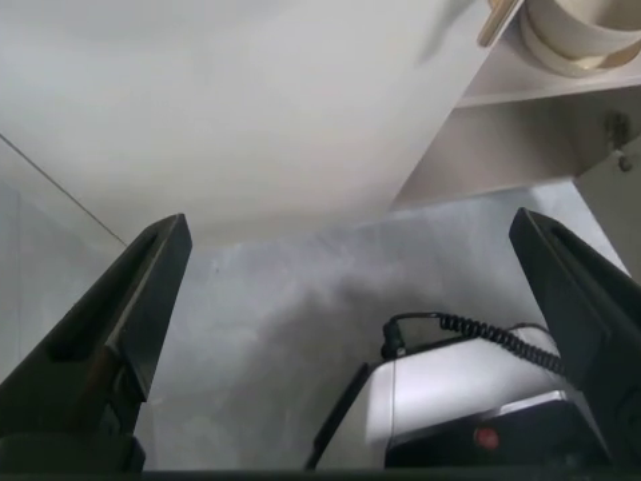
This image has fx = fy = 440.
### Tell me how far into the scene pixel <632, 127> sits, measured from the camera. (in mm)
668 mm

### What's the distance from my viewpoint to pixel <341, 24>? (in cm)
30.5 cm

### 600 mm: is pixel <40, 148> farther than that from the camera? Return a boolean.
false

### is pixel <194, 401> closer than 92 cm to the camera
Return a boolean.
true

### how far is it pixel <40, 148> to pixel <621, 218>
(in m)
0.817 m

